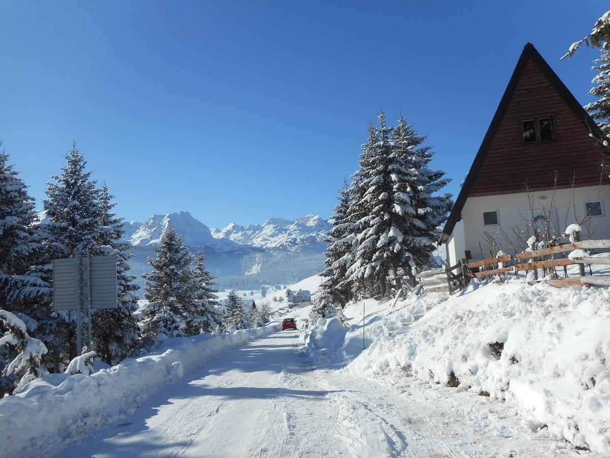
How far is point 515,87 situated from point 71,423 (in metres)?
19.3

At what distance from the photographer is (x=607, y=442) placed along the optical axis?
377 centimetres

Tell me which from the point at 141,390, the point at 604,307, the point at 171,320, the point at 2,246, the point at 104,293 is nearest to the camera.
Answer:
the point at 604,307

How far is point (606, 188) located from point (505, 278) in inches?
399

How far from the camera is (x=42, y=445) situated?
4754mm

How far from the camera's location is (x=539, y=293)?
7.33 meters

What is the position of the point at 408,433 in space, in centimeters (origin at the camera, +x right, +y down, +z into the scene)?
(145, 285, 493)

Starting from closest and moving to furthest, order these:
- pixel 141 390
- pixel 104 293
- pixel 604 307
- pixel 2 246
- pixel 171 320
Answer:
pixel 604 307
pixel 141 390
pixel 104 293
pixel 2 246
pixel 171 320

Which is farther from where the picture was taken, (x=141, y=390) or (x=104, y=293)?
(x=104, y=293)

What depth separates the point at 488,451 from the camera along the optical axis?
168 inches

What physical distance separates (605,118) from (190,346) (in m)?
24.3

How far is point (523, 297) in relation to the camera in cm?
736

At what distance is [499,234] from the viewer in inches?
643

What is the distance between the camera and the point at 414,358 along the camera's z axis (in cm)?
851

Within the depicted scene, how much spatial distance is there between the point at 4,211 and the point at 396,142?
20.7m

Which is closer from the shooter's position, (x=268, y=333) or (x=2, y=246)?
(x=2, y=246)

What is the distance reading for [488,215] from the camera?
1681 centimetres

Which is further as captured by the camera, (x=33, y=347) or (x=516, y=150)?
(x=516, y=150)

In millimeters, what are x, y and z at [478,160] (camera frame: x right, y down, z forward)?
(7968, -3171, 16281)

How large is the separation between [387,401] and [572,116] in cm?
1596

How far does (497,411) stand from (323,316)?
21.7m

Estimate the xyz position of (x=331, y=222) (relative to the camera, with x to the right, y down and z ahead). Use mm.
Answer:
(2370, -609, 31406)

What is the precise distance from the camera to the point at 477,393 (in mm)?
6301
